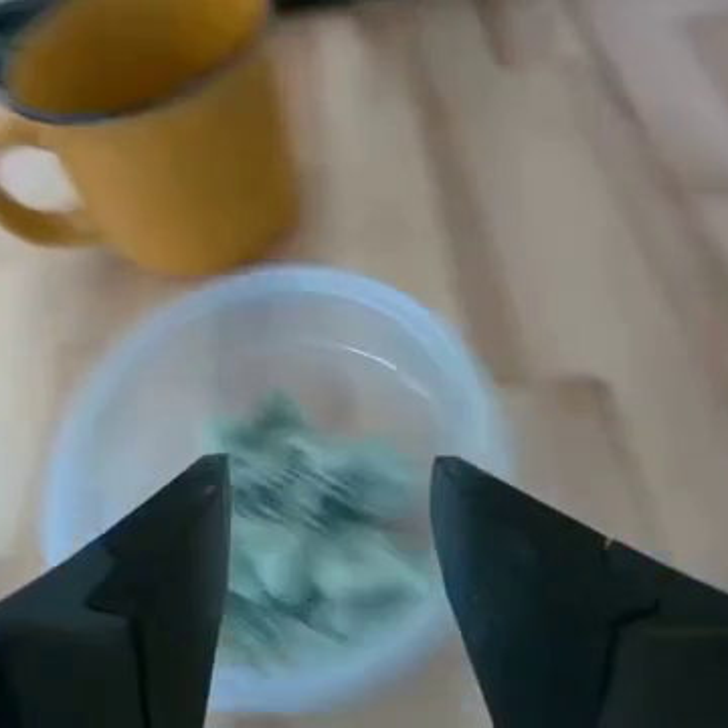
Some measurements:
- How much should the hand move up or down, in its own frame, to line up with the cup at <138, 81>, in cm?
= 7.8 up
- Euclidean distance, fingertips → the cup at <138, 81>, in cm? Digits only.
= 25.3
